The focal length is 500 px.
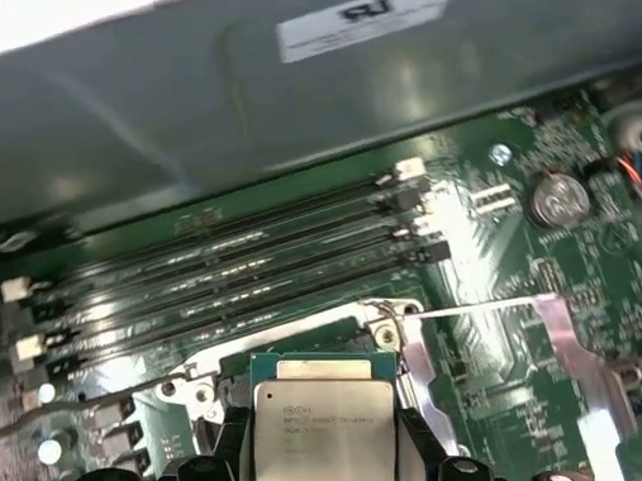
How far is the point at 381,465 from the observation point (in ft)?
0.481

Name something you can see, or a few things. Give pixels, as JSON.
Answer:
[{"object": "cpu cover", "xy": [567, 351]}]

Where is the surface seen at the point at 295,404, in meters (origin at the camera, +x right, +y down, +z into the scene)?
(-0.008, 0.048, 0.148)

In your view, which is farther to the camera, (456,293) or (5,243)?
(456,293)

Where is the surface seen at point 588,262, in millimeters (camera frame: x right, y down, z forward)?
(102, 8, 197)

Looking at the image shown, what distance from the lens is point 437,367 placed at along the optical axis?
0.191 m

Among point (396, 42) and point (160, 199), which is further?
point (160, 199)

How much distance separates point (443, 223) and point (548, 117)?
2.37 inches

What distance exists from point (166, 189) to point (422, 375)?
111mm

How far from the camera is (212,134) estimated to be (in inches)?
4.86

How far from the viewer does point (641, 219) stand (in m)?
0.202

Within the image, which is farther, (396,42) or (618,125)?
(618,125)

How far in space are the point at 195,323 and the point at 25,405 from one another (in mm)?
69

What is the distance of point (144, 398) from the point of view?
0.599 feet

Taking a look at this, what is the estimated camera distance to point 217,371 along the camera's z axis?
18.3 cm

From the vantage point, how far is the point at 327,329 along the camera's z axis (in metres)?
0.187

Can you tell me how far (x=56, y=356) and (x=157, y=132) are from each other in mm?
106

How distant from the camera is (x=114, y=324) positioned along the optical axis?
0.598 feet
